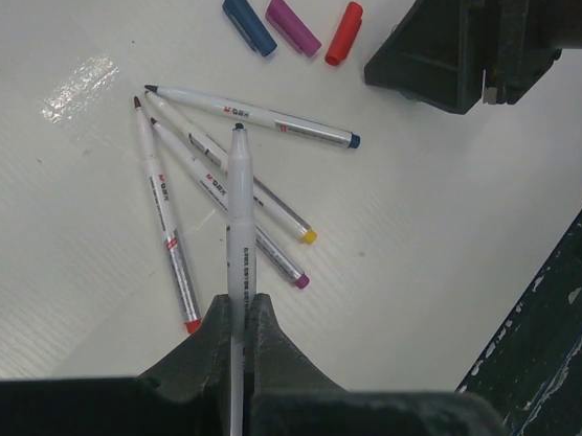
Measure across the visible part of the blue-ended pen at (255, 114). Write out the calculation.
Physical size ≈ 13.4 cm
Edge pixels: (146, 85), (359, 143)
Apparent size = √((359 − 146)² + (143 − 85)²) = 221 px
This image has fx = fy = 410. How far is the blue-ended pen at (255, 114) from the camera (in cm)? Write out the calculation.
Distance = focal length × physical size ÷ apparent size = 410 × 13.4 ÷ 221 = 24.9 cm
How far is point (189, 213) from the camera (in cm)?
23.5
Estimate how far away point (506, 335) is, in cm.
30.9
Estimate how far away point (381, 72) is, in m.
0.26
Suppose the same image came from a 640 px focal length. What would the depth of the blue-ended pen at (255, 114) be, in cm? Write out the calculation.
Distance = focal length × physical size ÷ apparent size = 640 × 13.4 ÷ 221 = 38.8 cm
